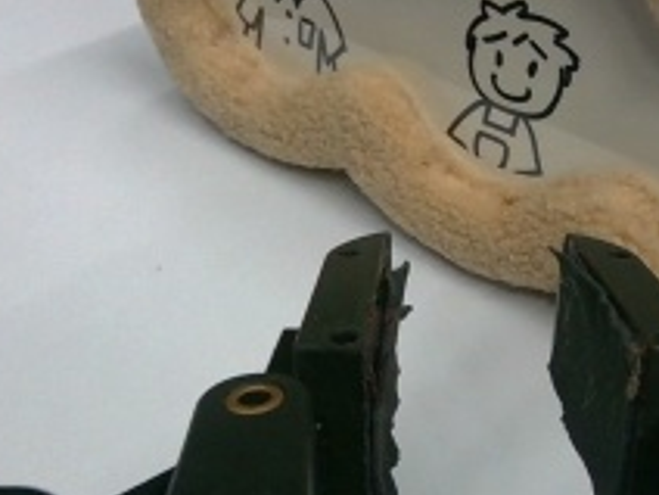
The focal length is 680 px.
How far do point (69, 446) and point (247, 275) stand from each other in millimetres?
69

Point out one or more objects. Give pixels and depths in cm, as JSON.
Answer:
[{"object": "pale printed panel", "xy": [626, 98], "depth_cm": 16.8}]

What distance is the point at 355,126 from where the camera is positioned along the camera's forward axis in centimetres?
21.1

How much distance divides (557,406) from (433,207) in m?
0.068

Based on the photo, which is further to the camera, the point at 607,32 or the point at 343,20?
the point at 343,20

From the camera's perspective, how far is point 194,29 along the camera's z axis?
25.0 centimetres

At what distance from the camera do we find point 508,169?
199 mm

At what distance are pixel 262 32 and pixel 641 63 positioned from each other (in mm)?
133

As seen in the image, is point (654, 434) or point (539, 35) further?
point (539, 35)

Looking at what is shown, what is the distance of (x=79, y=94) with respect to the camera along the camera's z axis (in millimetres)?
286

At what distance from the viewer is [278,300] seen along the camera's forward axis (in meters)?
0.209

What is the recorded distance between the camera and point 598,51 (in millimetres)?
168

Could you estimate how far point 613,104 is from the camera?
17.1 cm

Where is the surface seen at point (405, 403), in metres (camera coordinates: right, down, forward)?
(0.021, 0.042, 0.182)

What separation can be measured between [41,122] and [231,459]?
0.243 meters

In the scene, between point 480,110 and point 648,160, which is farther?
point 480,110

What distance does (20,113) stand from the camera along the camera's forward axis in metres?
0.280

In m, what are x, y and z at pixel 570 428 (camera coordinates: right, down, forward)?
(0.035, 0.026, 0.094)
